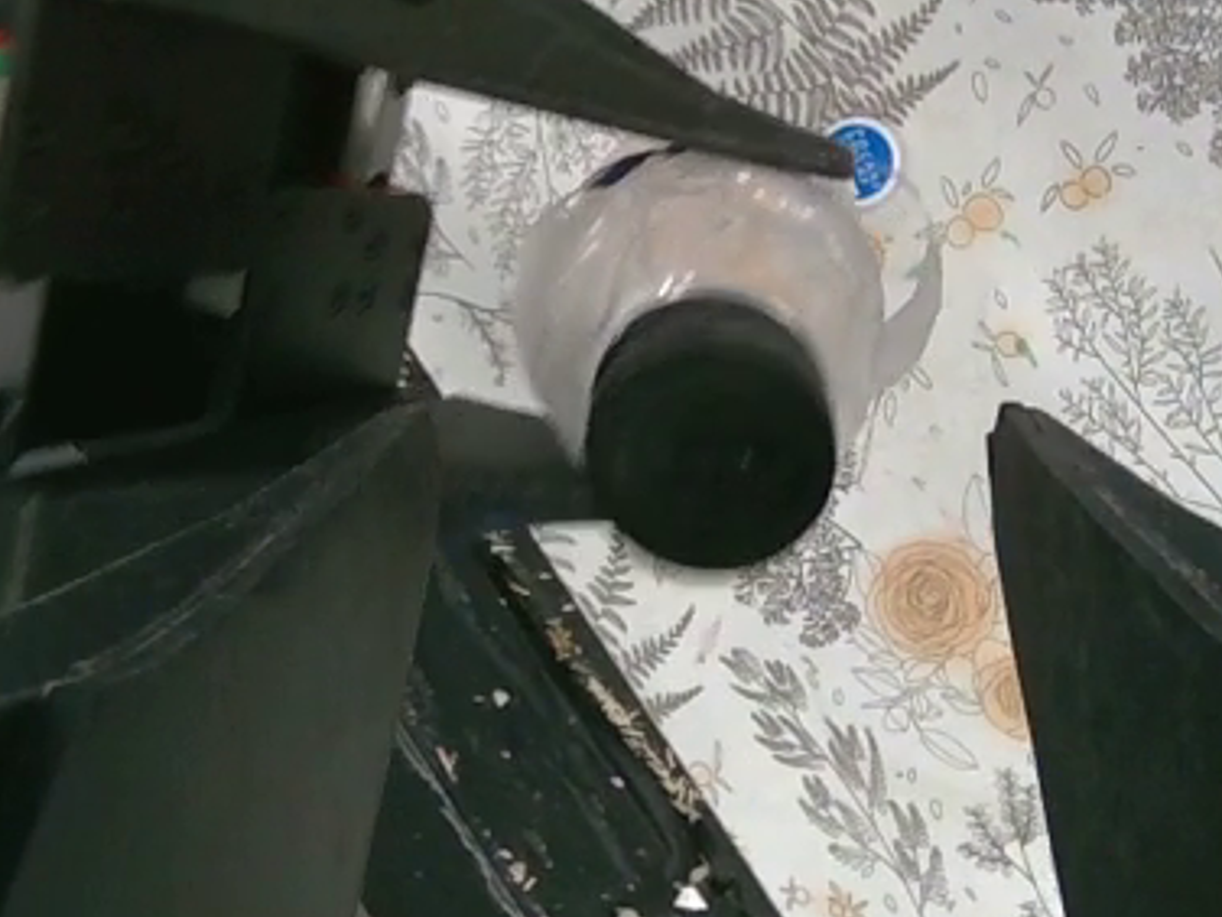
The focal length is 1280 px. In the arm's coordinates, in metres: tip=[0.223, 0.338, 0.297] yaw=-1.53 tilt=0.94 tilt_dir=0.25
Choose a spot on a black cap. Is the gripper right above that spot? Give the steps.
Black cap: pixel (713, 450)
Where the gripper would land: (714, 435)
Error right in the picture ≈ 0.001 m
Error up in the picture ≈ -0.001 m
Picture right, in the arm's axes = (cos(yaw), sin(yaw)) = (cos(-1.53), sin(-1.53)) = (0.041, -0.999)
Picture up, in the arm's axes = (-sin(yaw), cos(yaw)) = (0.999, 0.041)
Move = error right · picture right + error up · picture up = 0.001 · (0.041, -0.999) + (-0.001) · (0.999, 0.041) = (-0.001, -0.001) m
Target = tip + move = (0.223, 0.338) + (-0.001, -0.001) = (0.222, 0.337) m
Distance to move = √((-0.001)² + (-0.001)²) = 0.001 m
Lined up (within 0.02 m)? 0.001 < 0.02, so yes
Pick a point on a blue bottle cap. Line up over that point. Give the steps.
Blue bottle cap: pixel (888, 160)
Where the gripper would land: (714, 435)
Error right in the picture ≈ -0.022 m (measured parallel to the ground, though from here the point appears right of the landing spot)
Error up in the picture ≈ 0.064 m
Picture right, in the arm's axes = (cos(yaw), sin(yaw)) = (cos(-1.53), sin(-1.53)) = (0.041, -0.999)
Picture up, in the arm's axes = (-sin(yaw), cos(yaw)) = (0.999, 0.041)
Move = error right · picture right + error up · picture up = -0.022 · (0.041, -0.999) + 0.064 · (0.999, 0.041) = (0.063, 0.025) m
Target = tip + move = (0.223, 0.338) + (0.063, 0.025) = (0.286, 0.363) m
Distance to move = √(0.063² + 0.025²) = 0.068 m
Already lined up (within 0.02 m)? 0.068 ≥ 0.02, so no
